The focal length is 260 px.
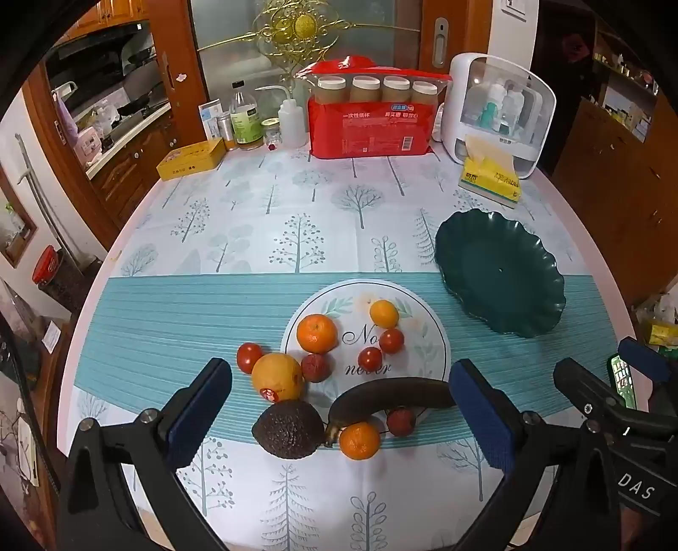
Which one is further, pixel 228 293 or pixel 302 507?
pixel 228 293

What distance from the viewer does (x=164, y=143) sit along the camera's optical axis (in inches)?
52.17

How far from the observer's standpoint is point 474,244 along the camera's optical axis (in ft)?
1.235

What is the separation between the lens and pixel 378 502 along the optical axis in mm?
197

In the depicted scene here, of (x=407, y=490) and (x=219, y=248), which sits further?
(x=219, y=248)

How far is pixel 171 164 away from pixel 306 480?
72.0cm

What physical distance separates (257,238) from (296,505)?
1.227ft

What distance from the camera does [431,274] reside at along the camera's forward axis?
1.159 ft

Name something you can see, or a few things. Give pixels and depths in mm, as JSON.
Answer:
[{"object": "yellow tissue pack", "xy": [492, 174], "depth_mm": 420}, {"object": "white storage box", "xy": [500, 110], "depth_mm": 403}, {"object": "blackened banana", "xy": [390, 396], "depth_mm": 236}, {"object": "yellow tin", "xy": [191, 159], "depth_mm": 519}, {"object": "red package", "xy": [369, 127], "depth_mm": 466}, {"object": "dark avocado", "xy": [288, 428], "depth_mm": 201}]

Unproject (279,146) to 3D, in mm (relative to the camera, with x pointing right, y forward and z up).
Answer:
(-147, 587, 359)

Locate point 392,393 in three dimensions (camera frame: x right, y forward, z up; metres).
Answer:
(0.054, 0.237, -0.104)

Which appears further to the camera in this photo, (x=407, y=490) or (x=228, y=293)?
(x=228, y=293)

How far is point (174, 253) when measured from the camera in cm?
39.2

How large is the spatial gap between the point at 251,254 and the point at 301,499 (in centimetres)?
33.6

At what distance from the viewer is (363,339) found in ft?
0.993

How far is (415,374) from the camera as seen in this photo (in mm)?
276

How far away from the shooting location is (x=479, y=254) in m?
0.364

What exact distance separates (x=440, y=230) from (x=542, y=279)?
0.648ft
